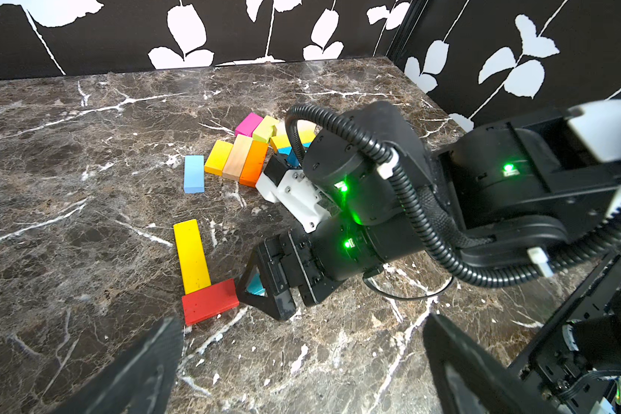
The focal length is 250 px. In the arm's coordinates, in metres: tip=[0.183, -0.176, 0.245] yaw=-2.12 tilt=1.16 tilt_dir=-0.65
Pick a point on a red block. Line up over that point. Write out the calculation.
Red block: at (209, 302)
Going straight down, the gripper lands at: (251, 375)
Gap right in the image ≈ -0.056 m
Gap up in the image ≈ 0.063 m
Image right, in the arm's axes = (cos(yaw), sin(yaw)) = (cos(-2.12), sin(-2.12)) = (-0.522, -0.853)
Image up, in the arm's axes = (-sin(yaw), cos(yaw)) = (0.853, -0.522)
Move = gap right * image right + gap up * image up = -0.056 * (-0.522, -0.853) + 0.063 * (0.853, -0.522) = (0.083, 0.015) m
New position = tip + move = (0.183, -0.176) + (0.083, 0.015) = (0.266, -0.161) m
Length of the move = sqrt(0.083^2 + 0.015^2) = 0.084 m
Lined up before moving (within 0.02 m)? 0.084 >= 0.02, so no
